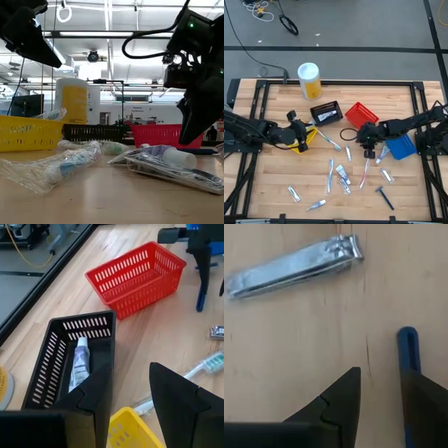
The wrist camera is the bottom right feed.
The real width of the metal nail clipper at (294, 266) is roughly 1.5 centimeters.
The true length of the metal nail clipper at (294, 266), not its pixel size, is 7.8 centimeters.
Measured point to point, the slim dark blue stick at (408, 346) and the metal nail clipper at (294, 266) are 7.5 centimeters apart.
